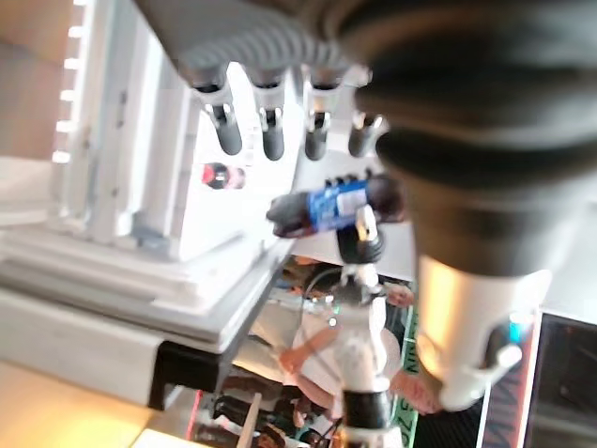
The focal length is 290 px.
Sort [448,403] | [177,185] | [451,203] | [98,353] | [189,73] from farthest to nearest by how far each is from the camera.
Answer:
[177,185]
[98,353]
[448,403]
[189,73]
[451,203]

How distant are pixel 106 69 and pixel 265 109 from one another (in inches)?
6.87

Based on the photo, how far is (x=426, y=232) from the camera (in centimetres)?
7.6

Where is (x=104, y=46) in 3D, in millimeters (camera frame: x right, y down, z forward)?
(-152, -139, 240)

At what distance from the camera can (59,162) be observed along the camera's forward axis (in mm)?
246

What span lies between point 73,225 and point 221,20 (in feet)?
0.786

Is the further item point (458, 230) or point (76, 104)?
point (76, 104)

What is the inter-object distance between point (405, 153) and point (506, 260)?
0.034 meters

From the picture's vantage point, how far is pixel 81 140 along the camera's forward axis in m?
0.243

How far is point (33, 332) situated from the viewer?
171mm

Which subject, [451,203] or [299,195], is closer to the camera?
[451,203]

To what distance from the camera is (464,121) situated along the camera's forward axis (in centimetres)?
5.3

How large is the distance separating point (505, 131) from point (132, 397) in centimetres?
20.4

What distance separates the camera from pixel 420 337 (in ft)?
0.341

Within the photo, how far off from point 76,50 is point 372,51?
0.285m

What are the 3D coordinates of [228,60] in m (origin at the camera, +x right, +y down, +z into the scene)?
(-0.020, -0.046, 0.087)

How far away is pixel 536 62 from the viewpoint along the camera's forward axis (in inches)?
1.76

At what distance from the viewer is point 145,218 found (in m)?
0.242

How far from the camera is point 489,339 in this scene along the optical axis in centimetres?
8.6

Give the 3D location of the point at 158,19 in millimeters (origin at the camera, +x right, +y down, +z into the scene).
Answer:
(-33, -48, 72)

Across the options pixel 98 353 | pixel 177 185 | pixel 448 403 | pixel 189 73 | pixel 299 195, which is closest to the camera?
pixel 189 73

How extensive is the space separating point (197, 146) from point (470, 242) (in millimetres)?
212

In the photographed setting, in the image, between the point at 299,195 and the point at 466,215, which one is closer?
the point at 466,215
